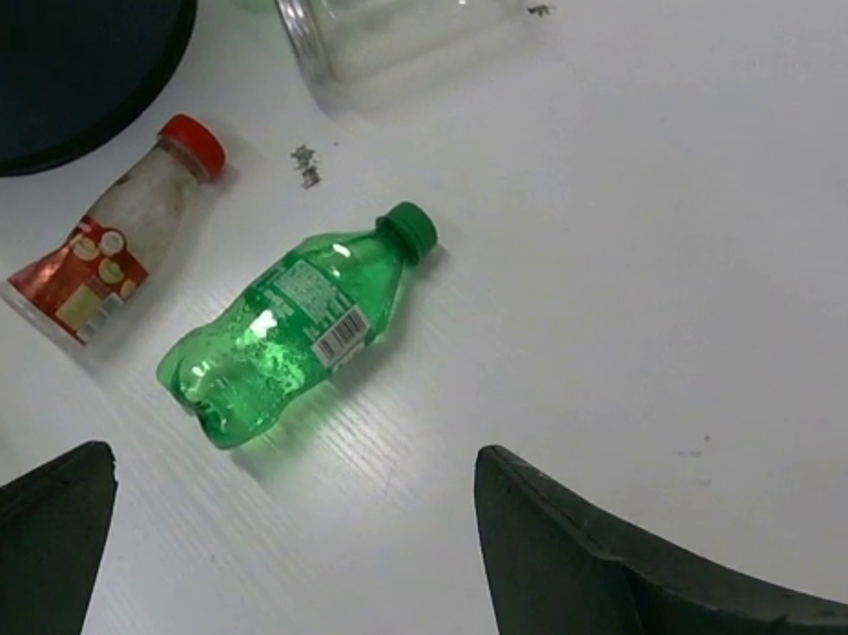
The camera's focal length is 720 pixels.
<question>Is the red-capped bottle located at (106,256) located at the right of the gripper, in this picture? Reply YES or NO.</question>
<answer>NO.</answer>
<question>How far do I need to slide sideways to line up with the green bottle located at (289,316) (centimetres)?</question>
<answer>0.9 centimeters to the left to line up with the green bottle located at (289,316).</answer>
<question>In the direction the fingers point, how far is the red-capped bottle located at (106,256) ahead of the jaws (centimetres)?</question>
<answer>I'd say 21.1 centimeters.</answer>
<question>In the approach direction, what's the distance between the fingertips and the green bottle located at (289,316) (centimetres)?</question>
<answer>15.6 centimeters ahead.</answer>
